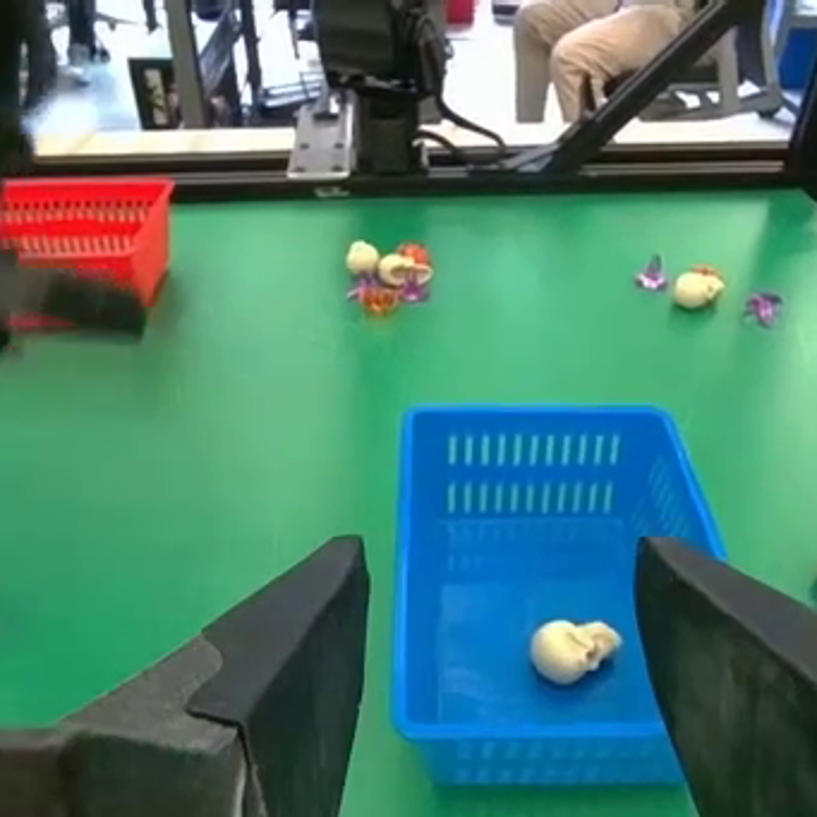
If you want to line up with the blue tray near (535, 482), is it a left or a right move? right
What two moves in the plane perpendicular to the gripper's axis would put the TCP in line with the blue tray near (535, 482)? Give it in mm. 37 mm right, 82 mm down
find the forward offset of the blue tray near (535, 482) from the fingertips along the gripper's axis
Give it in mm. 223 mm
